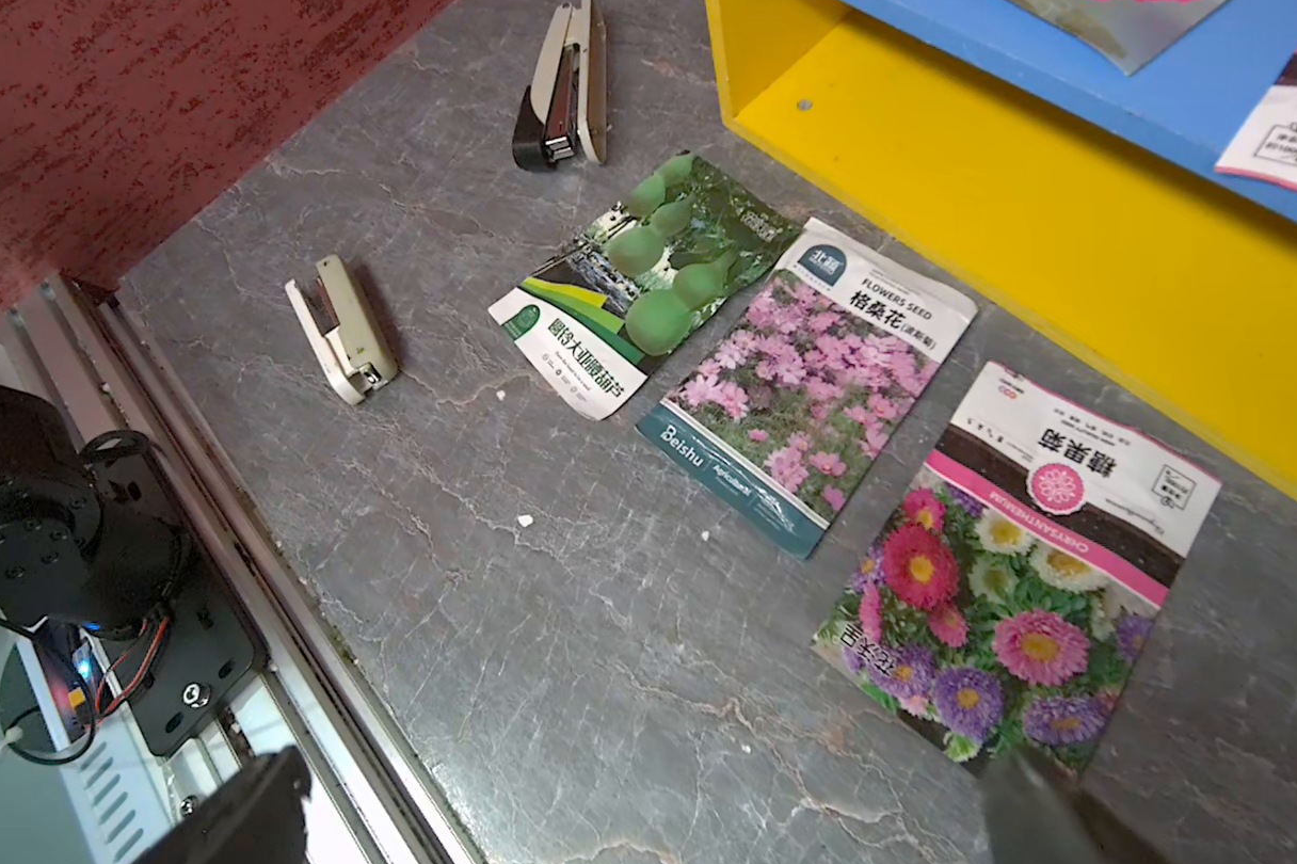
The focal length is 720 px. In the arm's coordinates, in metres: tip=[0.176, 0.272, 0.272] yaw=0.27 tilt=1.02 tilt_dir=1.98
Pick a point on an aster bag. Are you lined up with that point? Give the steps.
Aster bag: pixel (990, 619)
Where the gripper would land, going straight down: (771, 832)
Gap right in the picture ~ 0.107 m
Gap up in the picture ~ 0.079 m
Picture right, in the arm's axes = (cos(yaw), sin(yaw)) = (cos(0.27), sin(0.27)) = (0.964, 0.267)
Picture up, in the arm's axes = (-sin(yaw), cos(yaw)) = (-0.267, 0.964)
Move = gap right * picture right + gap up * picture up = 0.107 * (0.964, 0.267) + 0.079 * (-0.267, 0.964) = (0.082, 0.105) m
Target = tip + move = (0.176, 0.272) + (0.082, 0.105) = (0.258, 0.377) m
Length of the move = sqrt(0.082**2 + 0.105**2) = 0.133 m
Lined up (within 0.02 m)? 0.133 >= 0.02, so no
